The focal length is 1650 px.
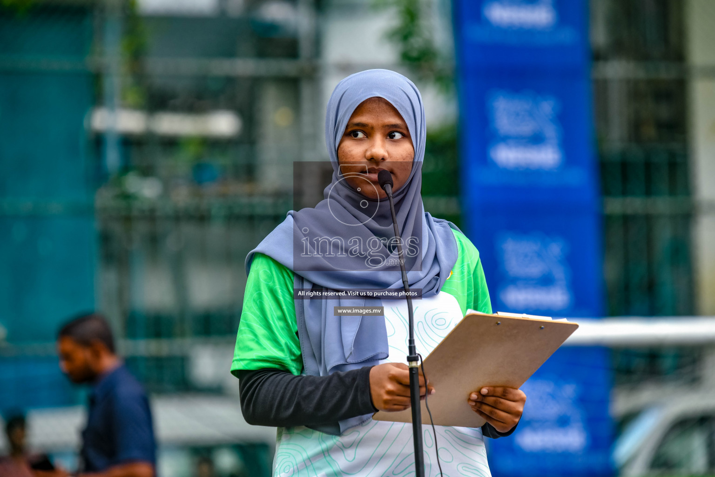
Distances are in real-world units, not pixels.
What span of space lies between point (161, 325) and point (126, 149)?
1.46m

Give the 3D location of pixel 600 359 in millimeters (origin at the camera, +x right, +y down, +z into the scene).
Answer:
(1841, 916, 12516)

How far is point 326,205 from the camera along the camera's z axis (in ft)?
11.2

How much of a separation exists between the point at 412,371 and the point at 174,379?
1026 centimetres

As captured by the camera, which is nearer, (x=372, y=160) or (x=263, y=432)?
(x=372, y=160)

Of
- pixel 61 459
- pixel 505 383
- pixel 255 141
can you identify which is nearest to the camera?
pixel 505 383

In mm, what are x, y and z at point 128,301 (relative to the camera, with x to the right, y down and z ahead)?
(-1831, 505, 13203)

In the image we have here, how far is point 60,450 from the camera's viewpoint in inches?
462

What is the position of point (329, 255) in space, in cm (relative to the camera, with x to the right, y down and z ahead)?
(-6, 3, 329)

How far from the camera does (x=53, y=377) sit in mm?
12602

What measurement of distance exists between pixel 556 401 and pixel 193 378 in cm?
291

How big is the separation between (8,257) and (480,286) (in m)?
9.67

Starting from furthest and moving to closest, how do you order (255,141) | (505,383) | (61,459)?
(255,141), (61,459), (505,383)

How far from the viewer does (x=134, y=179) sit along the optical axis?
43.6ft

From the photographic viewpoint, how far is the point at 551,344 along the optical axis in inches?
125

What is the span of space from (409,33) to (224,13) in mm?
1561

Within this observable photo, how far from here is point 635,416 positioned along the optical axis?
13.1 metres

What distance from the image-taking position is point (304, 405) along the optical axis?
305 cm

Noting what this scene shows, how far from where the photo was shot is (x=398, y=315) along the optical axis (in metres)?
3.29

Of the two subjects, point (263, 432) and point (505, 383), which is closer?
point (505, 383)

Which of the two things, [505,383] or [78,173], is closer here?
[505,383]

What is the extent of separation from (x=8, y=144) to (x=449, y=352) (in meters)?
10.6

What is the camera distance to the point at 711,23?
14.8 metres
